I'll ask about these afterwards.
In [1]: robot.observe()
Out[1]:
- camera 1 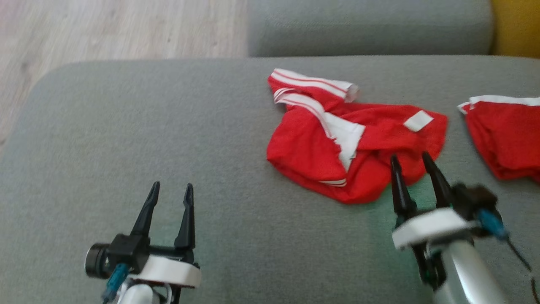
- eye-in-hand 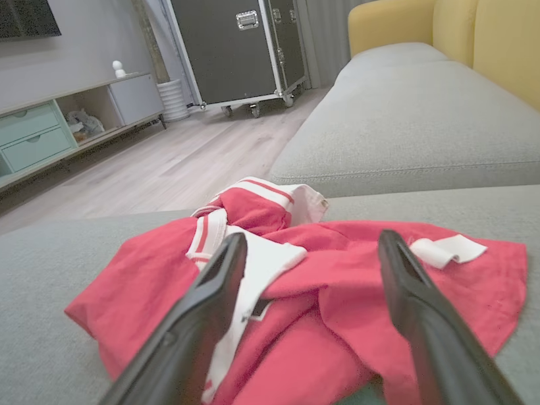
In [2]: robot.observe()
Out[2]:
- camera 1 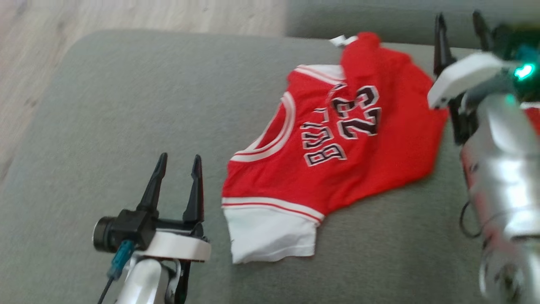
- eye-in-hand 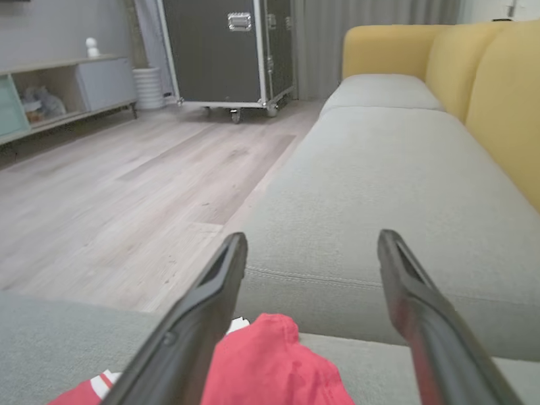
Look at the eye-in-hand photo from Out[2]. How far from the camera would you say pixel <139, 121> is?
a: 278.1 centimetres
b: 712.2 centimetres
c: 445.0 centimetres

a

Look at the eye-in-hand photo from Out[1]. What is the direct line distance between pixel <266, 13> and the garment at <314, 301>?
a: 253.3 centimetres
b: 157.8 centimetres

a

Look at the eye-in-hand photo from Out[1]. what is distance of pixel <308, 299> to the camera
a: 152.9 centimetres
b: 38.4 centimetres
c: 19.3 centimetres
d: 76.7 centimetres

c

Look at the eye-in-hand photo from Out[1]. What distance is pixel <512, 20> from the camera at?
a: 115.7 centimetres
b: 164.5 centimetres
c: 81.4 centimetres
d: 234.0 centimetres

c

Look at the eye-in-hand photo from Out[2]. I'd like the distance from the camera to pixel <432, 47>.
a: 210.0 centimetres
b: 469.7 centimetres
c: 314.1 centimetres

a

